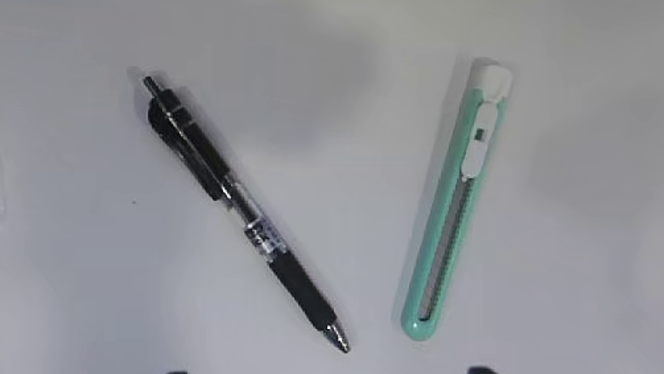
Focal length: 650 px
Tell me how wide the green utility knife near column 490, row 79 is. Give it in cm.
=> approximately 1.8 centimetres
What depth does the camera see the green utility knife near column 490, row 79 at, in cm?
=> approximately 28.7 centimetres
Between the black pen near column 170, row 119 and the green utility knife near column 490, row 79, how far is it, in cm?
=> approximately 14.0 centimetres
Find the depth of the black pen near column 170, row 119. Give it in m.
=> approximately 0.272 metres
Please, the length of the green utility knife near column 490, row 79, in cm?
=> approximately 12.9 centimetres
